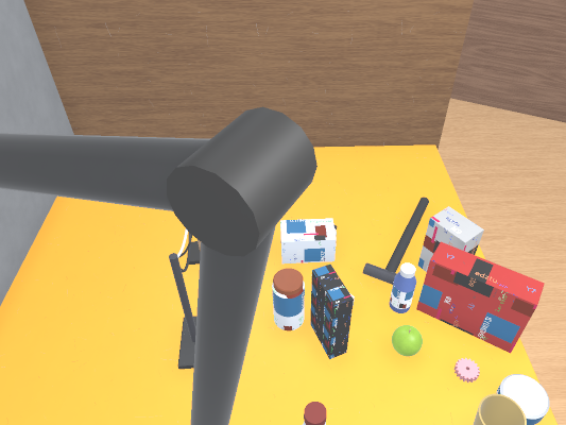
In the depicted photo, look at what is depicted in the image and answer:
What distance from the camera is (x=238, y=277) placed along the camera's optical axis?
269 millimetres

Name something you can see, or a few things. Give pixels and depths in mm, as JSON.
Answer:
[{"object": "box", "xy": [308, 240], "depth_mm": 1071}]

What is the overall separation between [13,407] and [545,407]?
37.39 inches

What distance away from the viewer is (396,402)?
86.4 centimetres

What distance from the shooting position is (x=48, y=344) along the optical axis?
97.8 cm

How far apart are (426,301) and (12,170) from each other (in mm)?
845

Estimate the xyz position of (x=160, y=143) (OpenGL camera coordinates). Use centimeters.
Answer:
(-6.3, 3.6, -25.3)

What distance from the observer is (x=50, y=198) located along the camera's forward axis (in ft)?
4.218

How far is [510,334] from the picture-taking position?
0.899 metres

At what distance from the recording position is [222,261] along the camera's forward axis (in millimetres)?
259

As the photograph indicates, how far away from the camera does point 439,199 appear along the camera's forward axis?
1280 millimetres

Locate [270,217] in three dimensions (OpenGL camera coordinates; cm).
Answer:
(-0.5, -0.2, -21.6)

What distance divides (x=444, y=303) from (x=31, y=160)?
0.841m

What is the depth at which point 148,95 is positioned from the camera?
1.353 metres

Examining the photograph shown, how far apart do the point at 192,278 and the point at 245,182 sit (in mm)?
924
